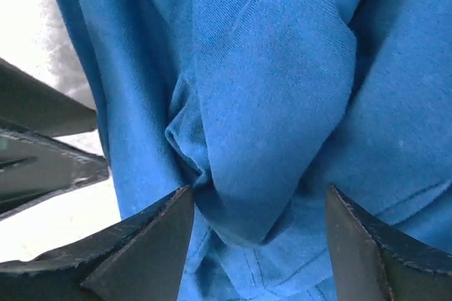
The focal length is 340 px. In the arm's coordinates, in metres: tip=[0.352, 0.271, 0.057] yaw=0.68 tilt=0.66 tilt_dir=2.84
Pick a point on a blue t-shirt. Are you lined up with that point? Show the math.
Blue t-shirt: pixel (272, 75)
Spot straight below the gripper: (257, 193)
Error right in the picture ≈ 0.012 m
Error up in the picture ≈ 0.052 m
Picture right, in the arm's axes = (cos(yaw), sin(yaw)) = (cos(0.68), sin(0.68)) = (0.778, 0.629)
Picture up, in the arm's axes = (-sin(yaw), cos(yaw)) = (-0.629, 0.778)
Move = error right * picture right + error up * picture up = 0.012 * (0.778, 0.629) + 0.052 * (-0.629, 0.778) = (-0.023, 0.048) m
New position = tip + move = (0.352, 0.271) + (-0.023, 0.048) = (0.329, 0.319) m
Distance to move = sqrt((-0.023)^2 + 0.048^2) = 0.053 m
Lined up (within 0.02 m)? 0.053 >= 0.02, so no
